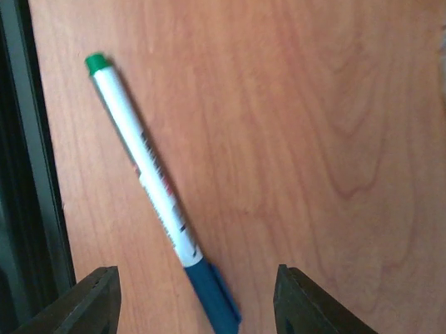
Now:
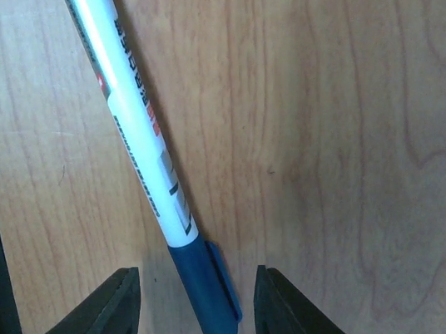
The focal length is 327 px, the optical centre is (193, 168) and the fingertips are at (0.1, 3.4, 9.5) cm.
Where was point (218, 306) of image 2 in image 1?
[222, 311]
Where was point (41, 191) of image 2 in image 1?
[100, 238]
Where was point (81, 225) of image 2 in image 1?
[126, 259]
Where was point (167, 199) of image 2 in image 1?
[179, 235]
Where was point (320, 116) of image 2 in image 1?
[272, 174]
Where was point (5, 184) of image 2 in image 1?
[78, 235]
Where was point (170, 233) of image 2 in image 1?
[183, 258]
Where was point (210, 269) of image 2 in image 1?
[213, 282]
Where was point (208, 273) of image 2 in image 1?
[212, 285]
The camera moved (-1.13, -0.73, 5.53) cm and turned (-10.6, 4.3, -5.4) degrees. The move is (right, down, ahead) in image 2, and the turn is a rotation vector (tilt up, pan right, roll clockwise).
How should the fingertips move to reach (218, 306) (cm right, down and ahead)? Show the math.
Same point in image 1: (222, 311)
Lens distortion: small
Without the rotation = (222, 311) rotated by (10.6, -4.3, 5.4) degrees = (186, 244)
Parallax in y = 244 - 306 = -62 px
Pixels from centre = 244 - 168 = 76 px
Depth = (focal length * move down - pixels from centre * move ahead) / parallax = (327 * (-0.73) - 76 * 5.53) / (-62) = (-238.71 - 420.28) / (-62) = -658.99 / (-62) = 10.6 cm
Right of the camera = (x - centre x) * depth / focal length = (218 - 193) * 10.6 / 327 = 0.8 cm
Down from the camera = (y - centre y) * depth / focal length = (306 - 168) * 10.6 / 327 = 4.5 cm
Offset = (right, down, depth) - fingertips = (0.8, 4.5, 10.6) - (0.1, 3.4, 9.5) = (0.7, 1.1, 1.1) cm
Between the fingers? maybe
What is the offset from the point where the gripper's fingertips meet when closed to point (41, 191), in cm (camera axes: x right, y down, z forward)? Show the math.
Same point in image 1: (100, 238)
Lens distortion: small
Without the rotation = (100, 238) rotated by (10.6, -4.3, 5.4) degrees = (72, 167)
Parallax in x = 72 - 41 = 31 px
Pixels from centre = 72 - 193 = -121 px
Depth = (focal length * move right - pixels from centre * move ahead) / parallax = (327 * (-1.13) - (-121) * 5.53) / 31 = (-369.51 - (-669.13)) / 31 = 299.62 / 31 = 9.7 cm
Right of the camera = (x - centre x) * depth / focal length = (41 - 193) * 9.7 / 327 = -4.5 cm
Down from the camera = (y - centre y) * depth / focal length = (191 - 168) * 9.7 / 327 = 0.7 cm
Offset = (right, down, depth) - fingertips = (-4.5, 0.7, 9.7) - (0.1, 3.4, 9.5) = (-4.6, -2.7, 0.2) cm
Between the fingers? no
